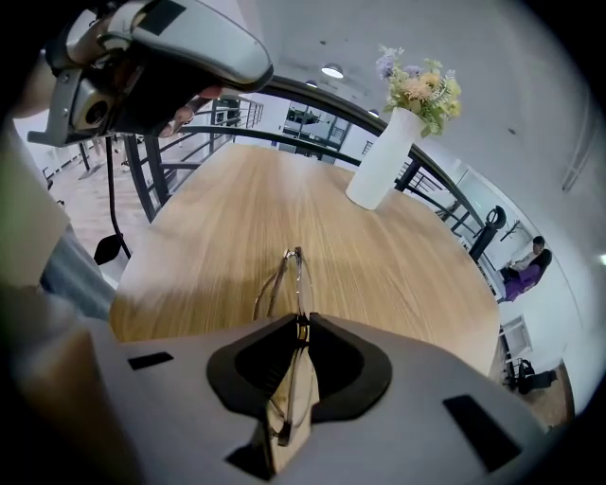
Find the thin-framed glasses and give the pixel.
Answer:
[299, 274]

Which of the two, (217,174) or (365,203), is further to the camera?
(365,203)

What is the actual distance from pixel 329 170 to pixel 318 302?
44.3 cm

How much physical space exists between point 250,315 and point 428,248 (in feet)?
1.441

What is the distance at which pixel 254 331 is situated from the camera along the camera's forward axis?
0.244 ft

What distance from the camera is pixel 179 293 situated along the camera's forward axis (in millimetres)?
100

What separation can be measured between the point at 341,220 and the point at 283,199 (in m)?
0.111

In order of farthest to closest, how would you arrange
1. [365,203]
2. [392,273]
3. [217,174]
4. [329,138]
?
1. [329,138]
2. [365,203]
3. [217,174]
4. [392,273]

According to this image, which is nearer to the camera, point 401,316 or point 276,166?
point 401,316

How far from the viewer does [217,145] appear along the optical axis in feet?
4.811

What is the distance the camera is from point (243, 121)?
8.288 feet

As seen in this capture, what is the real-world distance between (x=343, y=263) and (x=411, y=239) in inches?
10.07

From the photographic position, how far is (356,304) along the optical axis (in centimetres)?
15.0

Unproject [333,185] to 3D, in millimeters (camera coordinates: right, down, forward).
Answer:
(76, -155, 365)

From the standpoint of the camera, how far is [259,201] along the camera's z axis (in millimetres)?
220

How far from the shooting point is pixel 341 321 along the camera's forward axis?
9.1 cm

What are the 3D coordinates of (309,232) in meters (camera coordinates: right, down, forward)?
(0.005, -0.014, 0.205)

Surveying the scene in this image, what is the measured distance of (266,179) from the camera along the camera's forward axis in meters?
0.275
